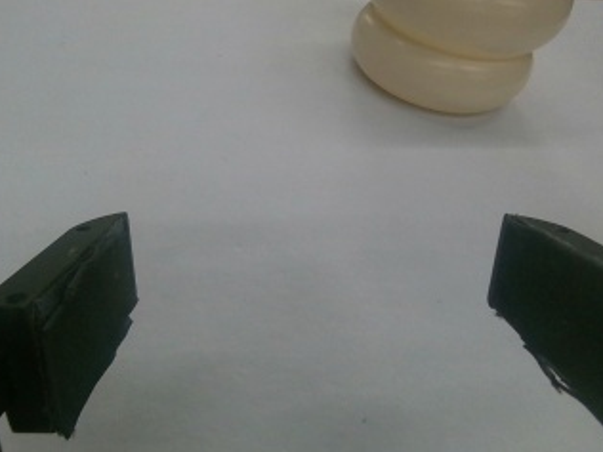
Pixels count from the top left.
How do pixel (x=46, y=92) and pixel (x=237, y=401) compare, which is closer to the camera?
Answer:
pixel (x=237, y=401)
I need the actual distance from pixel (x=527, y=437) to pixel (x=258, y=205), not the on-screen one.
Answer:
~117 millimeters
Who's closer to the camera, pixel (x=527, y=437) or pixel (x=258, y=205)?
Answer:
pixel (x=527, y=437)
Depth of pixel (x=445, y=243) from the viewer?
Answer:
~174 millimeters
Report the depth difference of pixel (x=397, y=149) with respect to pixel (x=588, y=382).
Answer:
~136 millimeters
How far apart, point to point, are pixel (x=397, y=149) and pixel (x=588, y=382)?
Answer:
~151 millimeters
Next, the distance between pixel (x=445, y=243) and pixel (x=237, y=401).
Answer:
~105 millimeters
